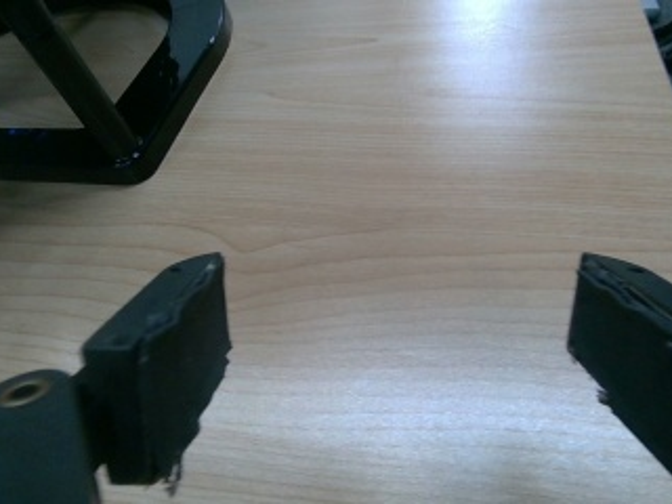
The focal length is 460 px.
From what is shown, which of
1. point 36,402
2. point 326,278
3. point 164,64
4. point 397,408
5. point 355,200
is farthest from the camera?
point 164,64

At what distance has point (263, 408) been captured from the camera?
161 millimetres

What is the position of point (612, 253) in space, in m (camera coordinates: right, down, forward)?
(0.107, 0.000, 0.172)

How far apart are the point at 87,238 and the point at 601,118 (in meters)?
0.252

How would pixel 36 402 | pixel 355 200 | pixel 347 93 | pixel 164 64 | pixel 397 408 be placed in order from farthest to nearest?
pixel 164 64 → pixel 347 93 → pixel 355 200 → pixel 397 408 → pixel 36 402

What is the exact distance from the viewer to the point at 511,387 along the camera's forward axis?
0.151 metres

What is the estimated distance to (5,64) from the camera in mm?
334

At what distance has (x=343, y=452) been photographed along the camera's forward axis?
149mm

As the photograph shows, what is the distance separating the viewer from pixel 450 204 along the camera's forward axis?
197 millimetres

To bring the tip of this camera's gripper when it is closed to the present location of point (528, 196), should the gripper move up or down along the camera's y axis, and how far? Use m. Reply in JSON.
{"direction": "up", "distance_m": 0.030}

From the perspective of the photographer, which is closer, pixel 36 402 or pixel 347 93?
pixel 36 402

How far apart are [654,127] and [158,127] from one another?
0.243m

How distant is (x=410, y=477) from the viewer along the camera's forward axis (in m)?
0.141

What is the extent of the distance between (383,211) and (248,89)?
0.124m

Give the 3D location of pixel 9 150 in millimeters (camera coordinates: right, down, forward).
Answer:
(-178, -56, 256)

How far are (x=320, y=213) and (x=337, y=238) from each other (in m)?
0.016

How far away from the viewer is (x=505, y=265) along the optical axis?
177 mm

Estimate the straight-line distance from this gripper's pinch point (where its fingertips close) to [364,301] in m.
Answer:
0.068

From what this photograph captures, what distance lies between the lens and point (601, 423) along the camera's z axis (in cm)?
14.0

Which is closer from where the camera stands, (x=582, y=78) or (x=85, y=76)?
(x=85, y=76)

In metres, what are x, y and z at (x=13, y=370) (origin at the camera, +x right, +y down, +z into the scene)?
(-0.129, 0.047, 0.188)

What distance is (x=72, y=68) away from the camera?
198 millimetres

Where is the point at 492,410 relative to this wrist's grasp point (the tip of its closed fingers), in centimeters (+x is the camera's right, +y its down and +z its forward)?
(3.7, 4.6, 3.6)

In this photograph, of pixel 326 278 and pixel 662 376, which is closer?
pixel 662 376

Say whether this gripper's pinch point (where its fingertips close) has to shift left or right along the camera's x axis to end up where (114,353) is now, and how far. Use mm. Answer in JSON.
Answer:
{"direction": "left", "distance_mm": 46}

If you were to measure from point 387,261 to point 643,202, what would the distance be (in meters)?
0.109

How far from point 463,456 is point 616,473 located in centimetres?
4.5
